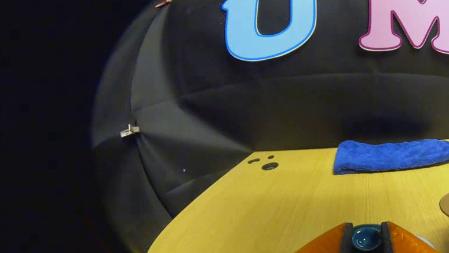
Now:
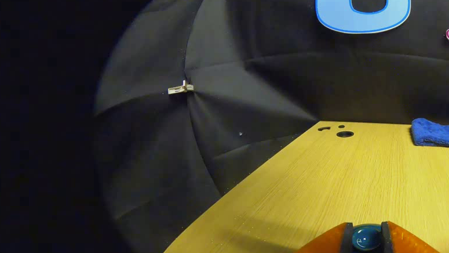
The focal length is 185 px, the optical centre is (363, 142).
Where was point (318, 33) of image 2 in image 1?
[231, 64]
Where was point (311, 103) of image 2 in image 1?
[242, 134]
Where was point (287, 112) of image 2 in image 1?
[221, 146]
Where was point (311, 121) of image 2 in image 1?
[246, 153]
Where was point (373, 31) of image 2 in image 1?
[279, 54]
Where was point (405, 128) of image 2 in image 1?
[333, 153]
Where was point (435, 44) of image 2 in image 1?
[349, 56]
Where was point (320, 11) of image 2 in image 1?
[229, 41]
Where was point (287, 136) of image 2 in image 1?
[225, 169]
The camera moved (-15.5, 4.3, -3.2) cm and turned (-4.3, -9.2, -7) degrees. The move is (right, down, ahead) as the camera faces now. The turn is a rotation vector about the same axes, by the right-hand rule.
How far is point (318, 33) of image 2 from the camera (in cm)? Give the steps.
Same point in image 1: (231, 64)
Lens distortion: too large to triangulate
Depth ≈ 48.3 cm
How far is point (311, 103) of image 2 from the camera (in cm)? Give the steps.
Same point in image 1: (242, 134)
Lens distortion: too large to triangulate
Depth ≈ 65.3 cm
